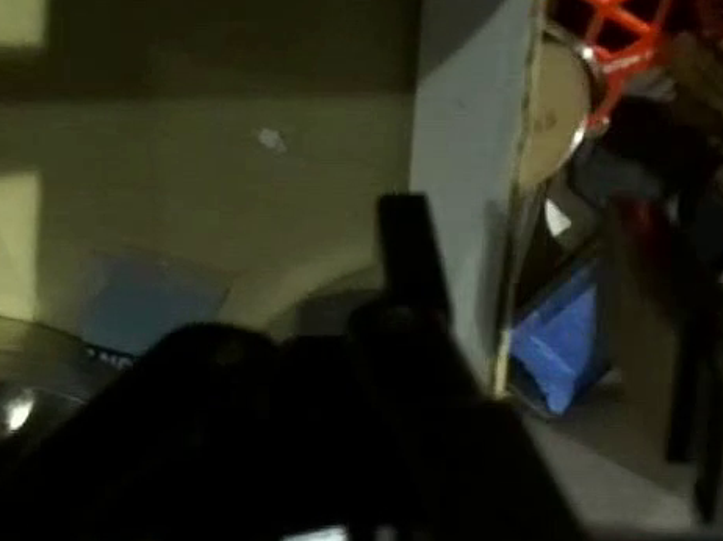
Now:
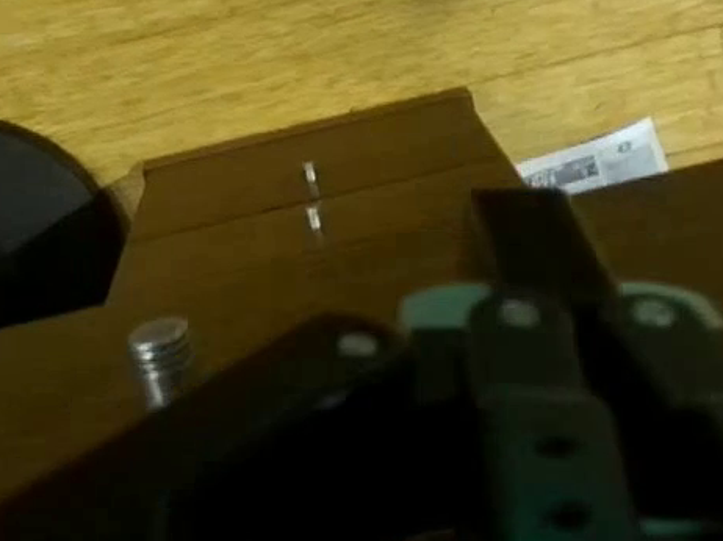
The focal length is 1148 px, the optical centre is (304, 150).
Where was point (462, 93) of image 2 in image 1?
out of view
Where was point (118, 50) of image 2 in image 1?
out of view
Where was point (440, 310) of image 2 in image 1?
on the gripper
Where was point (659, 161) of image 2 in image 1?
out of view
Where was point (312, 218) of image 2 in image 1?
out of view
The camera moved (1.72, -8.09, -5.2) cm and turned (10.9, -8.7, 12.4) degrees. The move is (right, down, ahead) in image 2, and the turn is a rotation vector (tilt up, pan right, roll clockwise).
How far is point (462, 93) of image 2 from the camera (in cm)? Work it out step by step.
Same point in image 1: out of view, so can't triangulate
Depth: about 127.0 cm
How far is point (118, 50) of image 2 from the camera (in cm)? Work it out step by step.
Same point in image 1: out of view, so can't triangulate
Depth: about 124.7 cm
